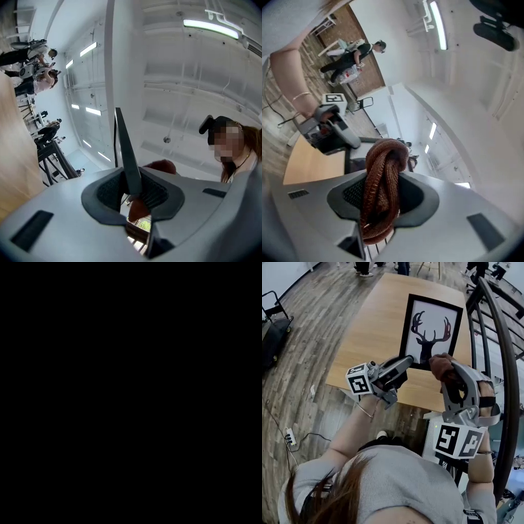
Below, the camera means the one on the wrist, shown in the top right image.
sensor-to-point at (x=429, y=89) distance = 2.25 metres
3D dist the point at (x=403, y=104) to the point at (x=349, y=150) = 4.19 metres
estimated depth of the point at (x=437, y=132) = 4.10 metres
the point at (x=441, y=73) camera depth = 2.26 metres
